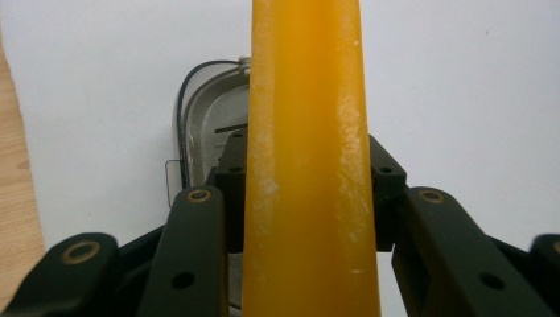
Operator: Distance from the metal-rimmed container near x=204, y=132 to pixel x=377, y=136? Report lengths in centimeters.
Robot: Close to 12.2 cm.
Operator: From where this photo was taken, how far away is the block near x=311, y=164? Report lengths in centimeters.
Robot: 7.4 cm, roughly.
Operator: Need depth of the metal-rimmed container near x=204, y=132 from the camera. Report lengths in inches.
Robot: I'd say 6.2 in.
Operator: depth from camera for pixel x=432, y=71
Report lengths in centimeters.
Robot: That's 22.9 cm.
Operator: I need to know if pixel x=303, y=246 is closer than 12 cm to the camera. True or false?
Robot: True
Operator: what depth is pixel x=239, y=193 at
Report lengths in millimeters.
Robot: The camera is 84 mm from pixel x=239, y=193.
